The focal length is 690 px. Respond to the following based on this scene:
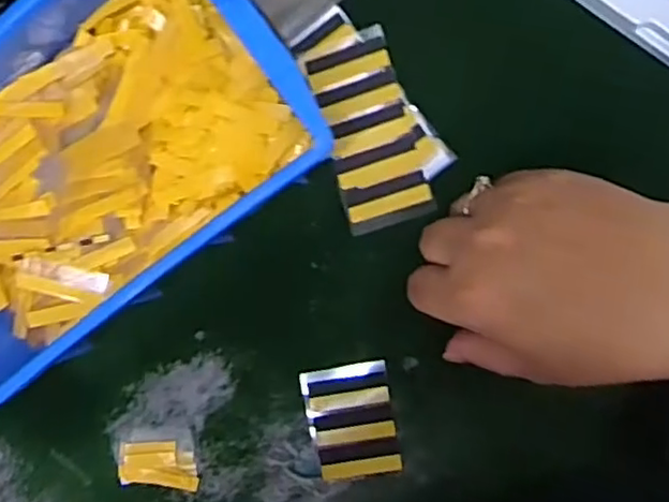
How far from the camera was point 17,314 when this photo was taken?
0.339 meters

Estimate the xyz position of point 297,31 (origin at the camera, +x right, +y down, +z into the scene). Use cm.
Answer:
(-1.8, -10.8, 34.0)

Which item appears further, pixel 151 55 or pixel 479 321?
pixel 151 55

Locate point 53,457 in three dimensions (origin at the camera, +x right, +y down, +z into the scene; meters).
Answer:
(-0.150, 0.110, 0.368)

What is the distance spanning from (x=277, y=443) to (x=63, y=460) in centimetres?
11.7

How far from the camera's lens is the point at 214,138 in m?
0.310

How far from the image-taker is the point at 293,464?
34.6 centimetres

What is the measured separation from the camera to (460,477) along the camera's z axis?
0.334 m

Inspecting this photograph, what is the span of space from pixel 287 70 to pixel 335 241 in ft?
0.311

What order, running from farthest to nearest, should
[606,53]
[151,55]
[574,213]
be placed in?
[606,53] → [151,55] → [574,213]

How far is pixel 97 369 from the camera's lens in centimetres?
36.0

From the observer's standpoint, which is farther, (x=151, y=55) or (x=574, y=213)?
(x=151, y=55)

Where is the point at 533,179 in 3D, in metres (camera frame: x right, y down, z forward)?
(0.076, -0.027, 0.263)

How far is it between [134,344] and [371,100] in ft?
0.569

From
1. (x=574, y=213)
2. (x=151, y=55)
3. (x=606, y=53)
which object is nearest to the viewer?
(x=574, y=213)

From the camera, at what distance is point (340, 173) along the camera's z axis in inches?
13.21

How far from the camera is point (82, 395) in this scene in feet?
1.193

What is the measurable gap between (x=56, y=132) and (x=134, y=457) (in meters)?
0.169

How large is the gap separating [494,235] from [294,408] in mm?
152

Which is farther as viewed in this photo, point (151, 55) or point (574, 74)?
point (574, 74)

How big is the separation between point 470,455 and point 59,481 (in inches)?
8.49

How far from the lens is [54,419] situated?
1.206ft

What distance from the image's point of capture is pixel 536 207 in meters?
0.249
